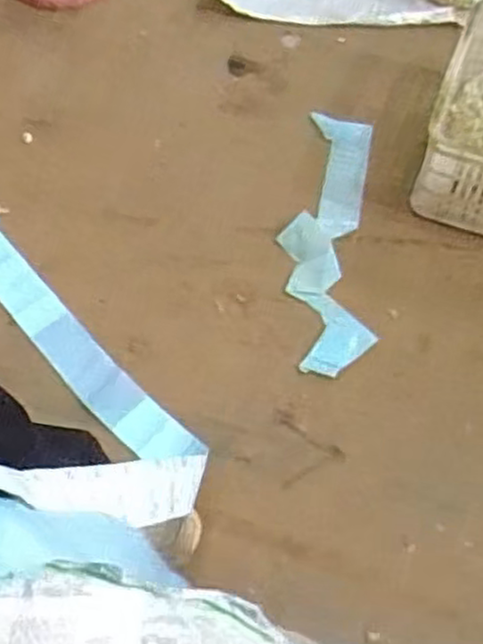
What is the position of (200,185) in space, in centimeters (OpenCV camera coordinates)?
(-7.2, -24.1, 123.1)

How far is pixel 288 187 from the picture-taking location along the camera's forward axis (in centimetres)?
122.4

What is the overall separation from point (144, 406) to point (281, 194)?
452 millimetres

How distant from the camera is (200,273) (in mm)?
1139

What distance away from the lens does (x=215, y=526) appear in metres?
0.927

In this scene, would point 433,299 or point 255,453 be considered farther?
point 433,299

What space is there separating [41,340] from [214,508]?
36.9 cm

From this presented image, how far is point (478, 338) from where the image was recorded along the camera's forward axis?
1.062 metres

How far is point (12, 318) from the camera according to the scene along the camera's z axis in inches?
43.00

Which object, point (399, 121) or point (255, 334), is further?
point (399, 121)

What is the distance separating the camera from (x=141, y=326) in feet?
3.565

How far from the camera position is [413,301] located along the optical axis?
110.3cm

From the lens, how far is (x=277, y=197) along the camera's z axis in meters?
1.216

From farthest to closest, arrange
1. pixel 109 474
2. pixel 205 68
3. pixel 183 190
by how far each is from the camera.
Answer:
pixel 205 68, pixel 183 190, pixel 109 474

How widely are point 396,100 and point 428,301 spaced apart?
1.547 ft

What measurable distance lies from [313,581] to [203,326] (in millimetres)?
398

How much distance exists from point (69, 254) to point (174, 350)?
0.259m

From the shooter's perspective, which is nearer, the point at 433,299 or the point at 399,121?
the point at 433,299

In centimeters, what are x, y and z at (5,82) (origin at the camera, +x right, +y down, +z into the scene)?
(-46.4, -47.2, 138.9)

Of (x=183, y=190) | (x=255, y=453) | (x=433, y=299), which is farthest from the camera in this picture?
(x=183, y=190)

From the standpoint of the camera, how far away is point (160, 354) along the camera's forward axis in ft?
3.471

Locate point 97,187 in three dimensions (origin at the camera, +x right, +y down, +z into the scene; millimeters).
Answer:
(-252, -237, 1242)

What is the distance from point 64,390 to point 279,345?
1.046ft
